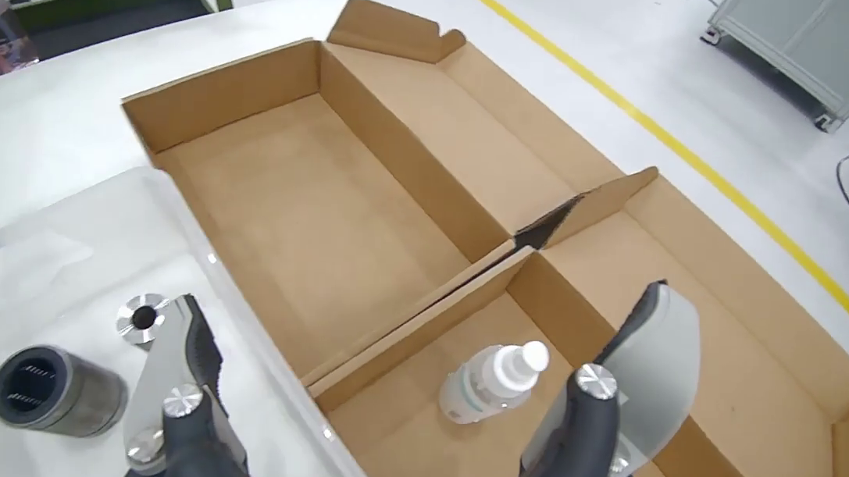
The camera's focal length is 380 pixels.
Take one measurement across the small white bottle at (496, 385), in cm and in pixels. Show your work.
Physical size ≈ 3.9 cm
Endpoints: (483, 350), (506, 409)
Apparent size = √((506 − 483)² + (409 − 350)²) = 63 px
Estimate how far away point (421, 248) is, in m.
0.369
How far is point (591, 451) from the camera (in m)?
0.071
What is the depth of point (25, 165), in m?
0.360
